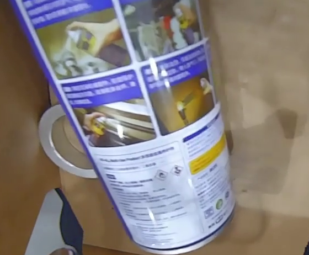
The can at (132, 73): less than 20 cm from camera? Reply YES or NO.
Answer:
YES
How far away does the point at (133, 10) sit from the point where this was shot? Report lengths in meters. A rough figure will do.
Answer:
0.08 m
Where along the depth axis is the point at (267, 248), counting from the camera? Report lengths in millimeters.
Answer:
191 mm
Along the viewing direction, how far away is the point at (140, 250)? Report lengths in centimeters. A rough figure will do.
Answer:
22 cm
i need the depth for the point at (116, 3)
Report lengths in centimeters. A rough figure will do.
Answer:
8 cm
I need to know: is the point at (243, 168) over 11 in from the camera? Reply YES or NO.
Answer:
NO
